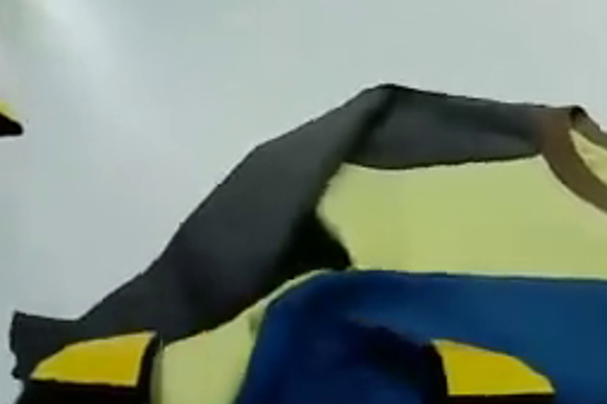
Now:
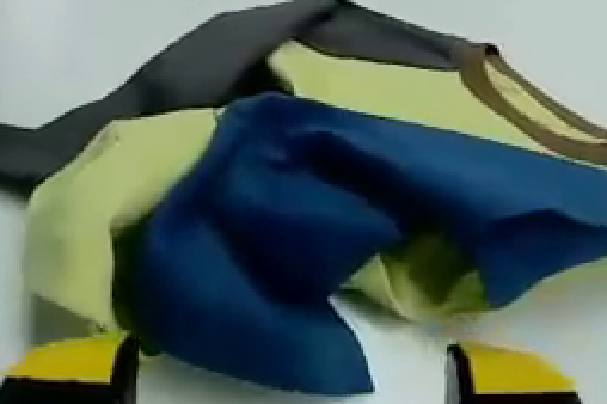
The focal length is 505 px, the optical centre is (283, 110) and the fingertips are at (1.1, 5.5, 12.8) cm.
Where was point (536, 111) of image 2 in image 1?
out of view
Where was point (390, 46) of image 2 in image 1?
[459, 139]
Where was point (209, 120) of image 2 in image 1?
[244, 337]
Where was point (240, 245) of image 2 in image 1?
out of view
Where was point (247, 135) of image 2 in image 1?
[294, 341]
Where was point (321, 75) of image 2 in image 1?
[381, 205]
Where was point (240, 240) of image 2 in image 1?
out of view
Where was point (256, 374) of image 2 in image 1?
out of view
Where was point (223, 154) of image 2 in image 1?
[267, 379]
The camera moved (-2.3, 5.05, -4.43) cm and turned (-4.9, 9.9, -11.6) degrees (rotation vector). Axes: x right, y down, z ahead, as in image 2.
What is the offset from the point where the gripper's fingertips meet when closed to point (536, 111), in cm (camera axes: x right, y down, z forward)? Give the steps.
In image 1: out of view, so can't triangulate
Depth by eye ~ 28.4 cm
Right of the camera ~ 15.6 cm
Down from the camera ~ 0.0 cm
Offset = (right, down, depth) - fingertips = (15.6, 0.0, 28.4) - (1.1, 5.5, 12.8) = (14.5, -5.5, 15.6) cm
Would closing now pinch that exact spot? no
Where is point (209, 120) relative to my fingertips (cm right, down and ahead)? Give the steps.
In image 1: (244, 337)
Lens distortion: too large to triangulate
Depth by eye ~ 20.0 cm
Right of the camera = (x - centre x) * depth / focal length = (209 - 283) * 20.0 / 505 = -2.9 cm
Down from the camera = (y - centre y) * depth / focal length = (120 - 110) * 20.0 / 505 = 0.4 cm
Offset = (right, down, depth) - fingertips = (-2.9, 0.4, 20.0) - (1.1, 5.5, 12.8) = (-4.0, -5.1, 7.2) cm
Would closing now pinch that exact spot? no
